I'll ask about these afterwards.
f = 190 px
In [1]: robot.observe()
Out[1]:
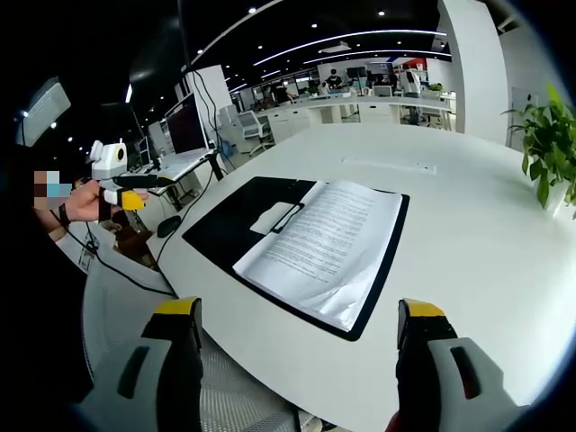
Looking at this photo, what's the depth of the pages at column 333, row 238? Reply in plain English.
31.1 centimeters or so.
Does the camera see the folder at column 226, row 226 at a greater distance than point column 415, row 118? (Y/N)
N
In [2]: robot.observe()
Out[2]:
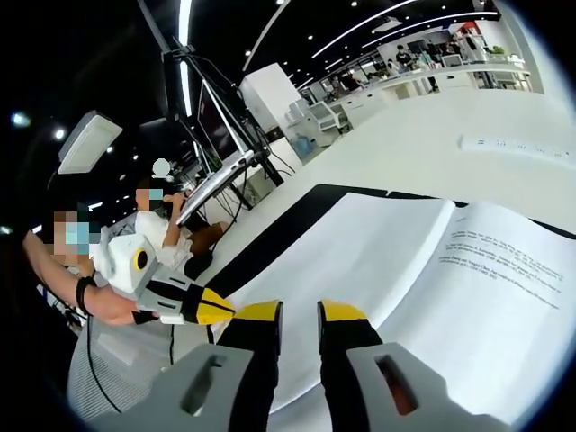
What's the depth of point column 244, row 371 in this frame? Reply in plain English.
Close to 4.6 centimeters.
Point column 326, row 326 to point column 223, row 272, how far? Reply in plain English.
29.3 centimeters or so.
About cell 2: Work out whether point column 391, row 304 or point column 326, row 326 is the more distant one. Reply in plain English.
Point column 391, row 304, by depth.
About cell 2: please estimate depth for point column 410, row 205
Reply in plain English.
About 19.0 centimeters.
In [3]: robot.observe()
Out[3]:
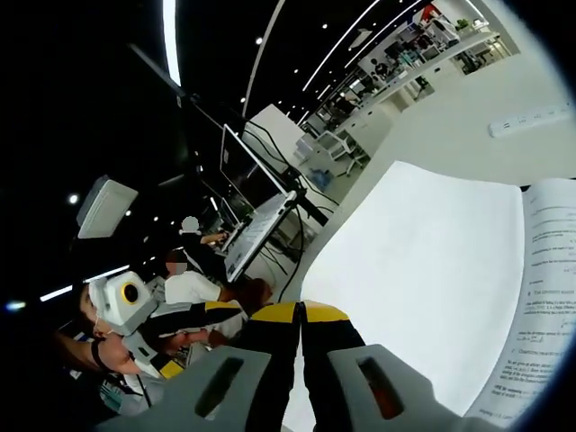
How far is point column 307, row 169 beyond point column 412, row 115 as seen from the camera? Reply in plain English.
I'd say 360.4 centimeters.
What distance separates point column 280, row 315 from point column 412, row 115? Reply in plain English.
That's roughly 84.3 centimeters.
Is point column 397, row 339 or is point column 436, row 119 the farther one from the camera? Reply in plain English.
It would be point column 436, row 119.
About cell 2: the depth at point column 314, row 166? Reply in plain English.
The camera is 51.5 centimeters from point column 314, row 166.
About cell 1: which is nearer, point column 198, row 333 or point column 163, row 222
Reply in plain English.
Point column 198, row 333, by the look of it.
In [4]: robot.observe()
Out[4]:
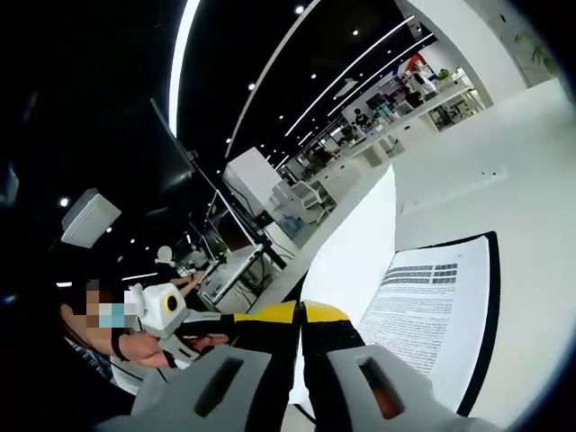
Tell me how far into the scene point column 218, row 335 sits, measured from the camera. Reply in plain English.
24.6 centimeters or so.
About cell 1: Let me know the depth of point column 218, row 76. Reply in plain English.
Close to 349.6 centimeters.
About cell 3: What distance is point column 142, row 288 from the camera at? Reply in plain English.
It's roughly 16.8 centimeters from the lens.
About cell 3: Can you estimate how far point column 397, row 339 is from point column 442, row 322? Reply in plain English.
It comes to 4.7 centimeters.
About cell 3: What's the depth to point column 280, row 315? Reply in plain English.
9.4 centimeters or so.
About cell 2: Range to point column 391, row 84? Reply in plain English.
Point column 391, row 84 sits about 171.5 centimeters away.
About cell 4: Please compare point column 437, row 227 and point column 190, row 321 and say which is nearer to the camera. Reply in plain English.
The closer one is point column 190, row 321.
